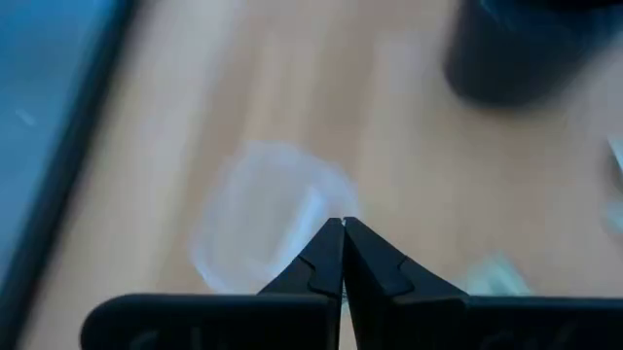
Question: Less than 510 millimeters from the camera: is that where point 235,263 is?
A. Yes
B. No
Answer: A

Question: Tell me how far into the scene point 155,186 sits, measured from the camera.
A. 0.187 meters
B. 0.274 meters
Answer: B

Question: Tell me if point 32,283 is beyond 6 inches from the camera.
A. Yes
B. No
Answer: A

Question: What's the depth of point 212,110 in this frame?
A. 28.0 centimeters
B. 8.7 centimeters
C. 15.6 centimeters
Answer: A

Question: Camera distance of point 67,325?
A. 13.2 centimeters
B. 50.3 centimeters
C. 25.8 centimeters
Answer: C

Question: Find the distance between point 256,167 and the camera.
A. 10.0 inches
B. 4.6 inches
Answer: A

